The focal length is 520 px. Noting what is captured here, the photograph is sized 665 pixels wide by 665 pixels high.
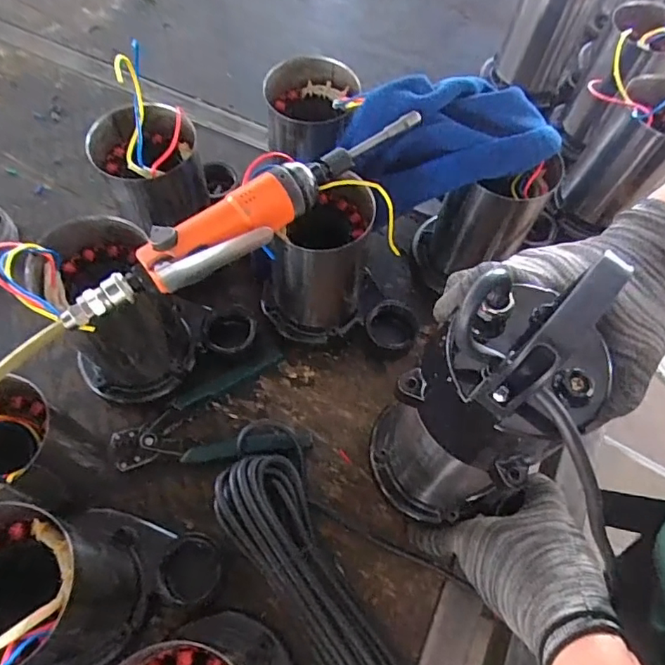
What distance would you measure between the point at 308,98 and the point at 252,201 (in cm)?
21.3

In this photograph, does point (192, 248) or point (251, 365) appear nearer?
point (192, 248)

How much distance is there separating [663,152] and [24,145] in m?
0.740

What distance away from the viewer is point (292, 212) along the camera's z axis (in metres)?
0.391

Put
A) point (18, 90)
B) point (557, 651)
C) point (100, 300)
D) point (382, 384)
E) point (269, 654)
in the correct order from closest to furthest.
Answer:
1. point (557, 651)
2. point (100, 300)
3. point (269, 654)
4. point (382, 384)
5. point (18, 90)

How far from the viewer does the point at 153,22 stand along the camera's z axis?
2.613 feet

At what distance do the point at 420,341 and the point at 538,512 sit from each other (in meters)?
0.233

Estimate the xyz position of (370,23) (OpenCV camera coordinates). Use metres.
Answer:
(0.061, -0.492, 0.824)

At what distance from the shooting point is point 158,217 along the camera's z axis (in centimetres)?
50.5

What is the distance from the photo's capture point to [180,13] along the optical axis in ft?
2.669

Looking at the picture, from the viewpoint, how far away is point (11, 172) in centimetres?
64.7

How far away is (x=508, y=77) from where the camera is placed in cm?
69.6

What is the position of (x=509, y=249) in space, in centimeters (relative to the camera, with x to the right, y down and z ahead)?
(18.0, -8.5, 52.6)

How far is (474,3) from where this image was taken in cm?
88.0

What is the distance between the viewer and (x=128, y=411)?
511 mm

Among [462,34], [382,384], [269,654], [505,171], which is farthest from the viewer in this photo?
[462,34]

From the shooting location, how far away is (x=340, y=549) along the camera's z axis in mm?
468

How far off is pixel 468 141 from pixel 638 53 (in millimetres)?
275

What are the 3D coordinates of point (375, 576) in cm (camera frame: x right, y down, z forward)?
(3.8, 21.6, 45.7)

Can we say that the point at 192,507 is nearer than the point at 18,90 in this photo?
Yes

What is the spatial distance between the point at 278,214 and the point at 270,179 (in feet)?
0.083

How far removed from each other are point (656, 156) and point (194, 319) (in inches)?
19.39

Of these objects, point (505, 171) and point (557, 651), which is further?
point (505, 171)
